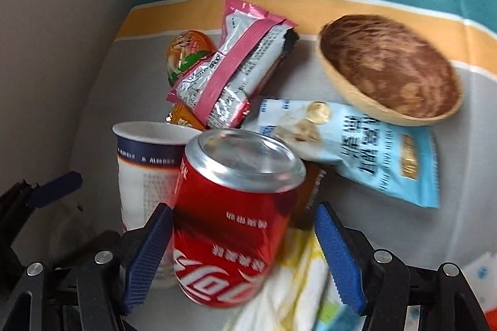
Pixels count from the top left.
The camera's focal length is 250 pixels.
Query: Should a planner that only sees the right half of the picture be able to grasp the yogurt cup at (142, 174)?
Result: no
Query: A mislabeled point sits on the red can at (235, 219) although it was supposed to mark the yogurt cup at (142, 174). Is the mistake an offset to the right or left?
Result: right
